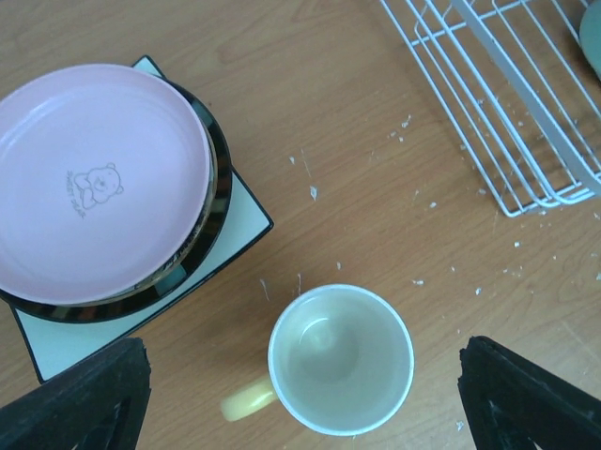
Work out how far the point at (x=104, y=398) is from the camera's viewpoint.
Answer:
Estimated at 7.5 cm.
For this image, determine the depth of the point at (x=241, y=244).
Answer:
30.2 cm or so.
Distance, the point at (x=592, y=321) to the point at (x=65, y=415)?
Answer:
Roughly 37.8 cm in a straight line.
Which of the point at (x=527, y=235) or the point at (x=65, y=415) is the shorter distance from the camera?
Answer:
The point at (x=65, y=415), by the look of it.
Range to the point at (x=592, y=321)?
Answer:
It's about 30.4 cm away.
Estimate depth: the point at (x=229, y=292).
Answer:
Maybe 31.5 cm.
